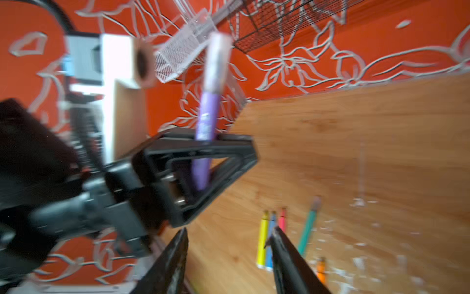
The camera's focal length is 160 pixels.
Operator: Suppose you list the objects from nearest to farthest relative to the camera. Is the purple pen at pixel (219,48) listed earlier than the yellow pen at pixel (265,222)?
A. no
B. yes
Robot: B
Operator: A tray lid slides in from the camera's right side. Which is hidden first: the teal-green pen at pixel (317,201) or the purple pen at pixel (219,48)?
A. the purple pen
B. the teal-green pen
Robot: B
Operator: Assuming the lens faces south, is the purple pen at pixel (219,48) west or east of the teal-green pen at pixel (317,201)?
A. west
B. east
Robot: B
